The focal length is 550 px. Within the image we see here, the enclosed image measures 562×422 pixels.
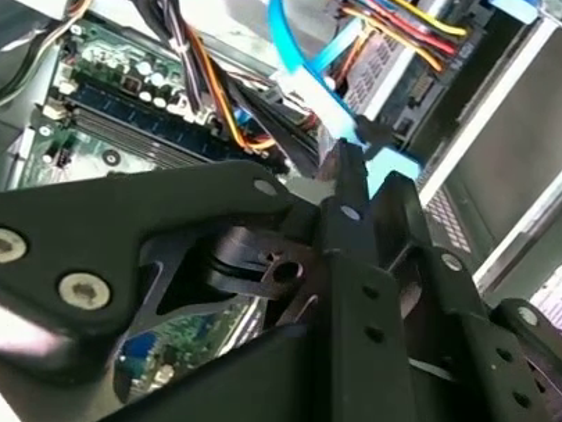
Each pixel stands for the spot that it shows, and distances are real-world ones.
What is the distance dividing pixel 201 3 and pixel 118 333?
1.019ft

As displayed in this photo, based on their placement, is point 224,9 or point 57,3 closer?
point 57,3

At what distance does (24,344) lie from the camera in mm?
68

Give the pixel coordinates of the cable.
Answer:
[281, 27]

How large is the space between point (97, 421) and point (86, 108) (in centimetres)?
30.6

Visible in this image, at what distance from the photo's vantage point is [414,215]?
0.448 ft

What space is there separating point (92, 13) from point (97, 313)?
0.315 metres

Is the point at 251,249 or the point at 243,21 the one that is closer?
the point at 251,249

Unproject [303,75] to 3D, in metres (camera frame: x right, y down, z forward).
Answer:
(0.007, -0.040, 0.165)

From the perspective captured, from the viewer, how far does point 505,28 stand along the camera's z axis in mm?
199

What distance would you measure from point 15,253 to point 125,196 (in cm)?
2.2

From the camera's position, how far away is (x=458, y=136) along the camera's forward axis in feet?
0.726

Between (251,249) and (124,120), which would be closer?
(251,249)

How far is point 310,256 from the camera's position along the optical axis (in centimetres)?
11.2

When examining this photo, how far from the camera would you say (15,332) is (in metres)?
0.067

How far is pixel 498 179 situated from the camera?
0.969ft

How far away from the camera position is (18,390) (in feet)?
0.224

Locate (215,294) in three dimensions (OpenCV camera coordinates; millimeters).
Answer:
(-12, 16, 108)
